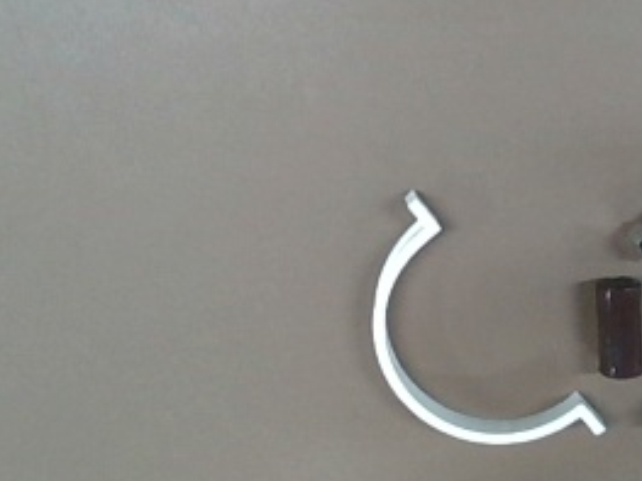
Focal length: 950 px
Operator: Camera distance of the point at column 374, row 421 (cm)? Just the number.
Robot: 64.0
Operator: Report the depth value at the point at column 23, row 408. In cm, please. Just the number.
Robot: 66.3
Operator: Give an estimate of the distance between the point at column 81, row 1 and the point at column 357, row 147. In cm, please. Just the number.
Robot: 19.2
Operator: Estimate how far from the lens the point at column 350, row 435 is. In cm, please. Just the number.
Robot: 64.4
Operator: What's the distance between the point at column 599, row 401 and the point at column 23, row 408 (cm)? Just the number.
Robot: 38.3
Operator: If you stretched a string from the point at column 350, row 435 straight to the point at column 374, row 421, how long would it be (cm)? Just the number.
Robot: 1.9
